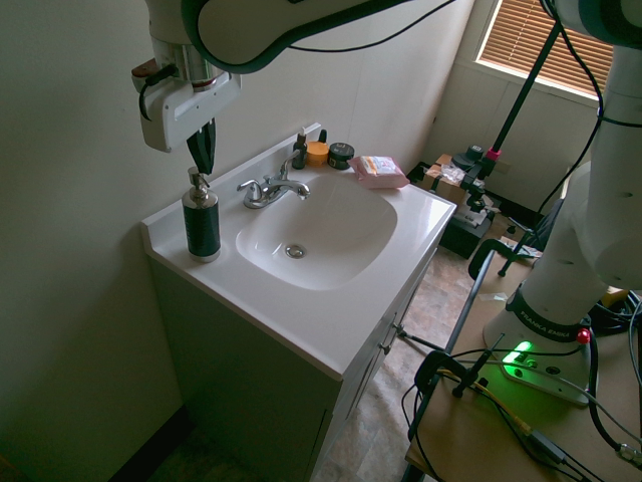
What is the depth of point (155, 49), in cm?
50.1
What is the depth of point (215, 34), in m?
0.386
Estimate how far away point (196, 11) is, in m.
0.378
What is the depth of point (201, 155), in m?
0.628
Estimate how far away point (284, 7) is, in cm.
37.9
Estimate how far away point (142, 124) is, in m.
0.512
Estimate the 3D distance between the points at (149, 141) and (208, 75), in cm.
11.6
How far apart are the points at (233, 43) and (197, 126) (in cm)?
20.6
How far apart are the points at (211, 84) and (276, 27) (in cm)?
19.2
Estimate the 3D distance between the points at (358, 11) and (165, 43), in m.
0.249
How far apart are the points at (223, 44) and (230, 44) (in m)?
0.007
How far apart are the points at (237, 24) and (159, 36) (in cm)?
15.9
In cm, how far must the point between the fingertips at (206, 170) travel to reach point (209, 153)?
3.9
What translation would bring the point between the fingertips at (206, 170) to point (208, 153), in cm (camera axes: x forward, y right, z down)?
-3.3, 1.3, -2.2
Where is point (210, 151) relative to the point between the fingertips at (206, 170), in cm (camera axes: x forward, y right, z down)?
-2.9, 1.5, -2.6
